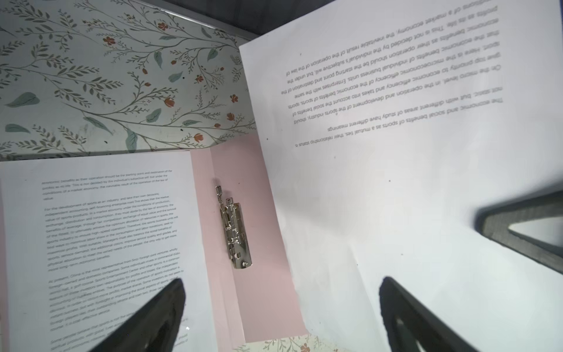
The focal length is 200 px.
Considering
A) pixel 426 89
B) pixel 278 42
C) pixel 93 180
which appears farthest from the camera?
pixel 93 180

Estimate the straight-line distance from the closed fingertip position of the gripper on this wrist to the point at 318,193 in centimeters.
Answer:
9.6

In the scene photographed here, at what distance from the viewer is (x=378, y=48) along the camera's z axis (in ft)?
0.471

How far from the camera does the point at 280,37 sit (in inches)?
6.65

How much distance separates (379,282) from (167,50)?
46.5cm

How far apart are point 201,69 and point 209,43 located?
65 millimetres

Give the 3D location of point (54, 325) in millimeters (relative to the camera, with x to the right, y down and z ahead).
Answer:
(-271, 167, 235)

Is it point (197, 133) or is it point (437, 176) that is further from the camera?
point (197, 133)

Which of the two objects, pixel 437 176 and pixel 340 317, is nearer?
pixel 437 176

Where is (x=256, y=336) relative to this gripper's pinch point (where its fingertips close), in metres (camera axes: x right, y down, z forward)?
(-0.041, 0.195, 0.229)

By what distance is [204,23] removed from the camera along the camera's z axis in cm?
41.0

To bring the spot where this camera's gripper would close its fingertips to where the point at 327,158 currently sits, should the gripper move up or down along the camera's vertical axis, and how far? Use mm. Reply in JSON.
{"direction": "up", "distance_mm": 65}

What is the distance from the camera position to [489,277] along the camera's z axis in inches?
5.55

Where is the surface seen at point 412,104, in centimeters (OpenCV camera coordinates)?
(9.4, -4.8, 14.1)

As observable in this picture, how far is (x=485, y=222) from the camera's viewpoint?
13.5 centimetres

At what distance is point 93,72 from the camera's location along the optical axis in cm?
30.8

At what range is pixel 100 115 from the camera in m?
0.300

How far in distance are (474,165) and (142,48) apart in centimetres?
47.8

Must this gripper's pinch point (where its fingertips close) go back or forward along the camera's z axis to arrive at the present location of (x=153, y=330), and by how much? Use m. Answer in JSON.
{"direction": "back", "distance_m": 0.022}

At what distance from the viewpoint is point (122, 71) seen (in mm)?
326

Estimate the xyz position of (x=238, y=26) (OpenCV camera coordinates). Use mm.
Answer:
(-104, -333, 469)

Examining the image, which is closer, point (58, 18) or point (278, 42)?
point (278, 42)

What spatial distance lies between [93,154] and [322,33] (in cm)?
34.2

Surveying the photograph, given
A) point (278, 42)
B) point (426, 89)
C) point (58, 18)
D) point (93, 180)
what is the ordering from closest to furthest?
point (426, 89)
point (278, 42)
point (93, 180)
point (58, 18)

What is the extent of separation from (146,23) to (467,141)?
1.632ft

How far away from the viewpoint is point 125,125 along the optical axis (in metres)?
0.311

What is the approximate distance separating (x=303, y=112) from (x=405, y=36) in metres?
0.084
